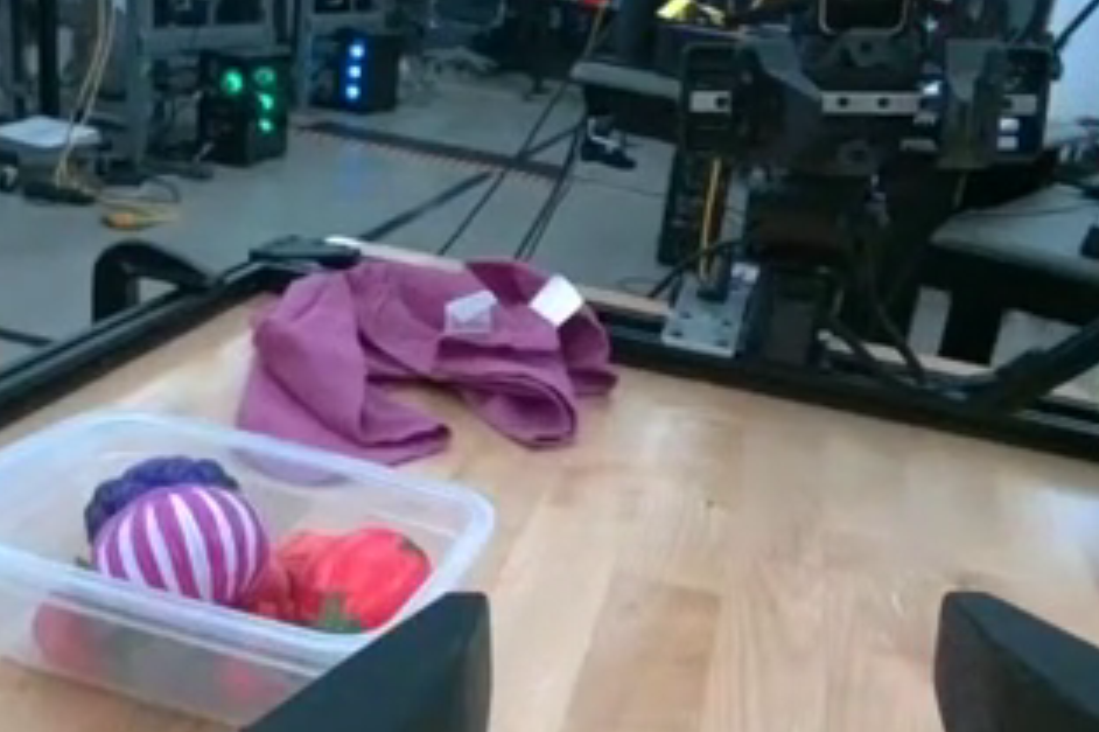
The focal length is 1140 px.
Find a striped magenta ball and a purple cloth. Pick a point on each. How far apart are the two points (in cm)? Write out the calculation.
Striped magenta ball: at (180, 544), depth ≈ 35.7 cm
Purple cloth: at (351, 337), depth ≈ 66.5 cm
Difference in the image plane ≈ 9.9 cm
Depth difference = 66.5 - 35.7 = 30.8 cm
Total distance = sqrt(difference in the image plane^2 + depth difference^2) = sqrt(9.9^2 + 30.8^2) = 32.4 cm
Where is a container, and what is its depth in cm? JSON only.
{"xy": [180, 653], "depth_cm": 34.4}
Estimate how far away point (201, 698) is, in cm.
35.7
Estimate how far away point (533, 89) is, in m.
5.16
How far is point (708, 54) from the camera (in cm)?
57.0
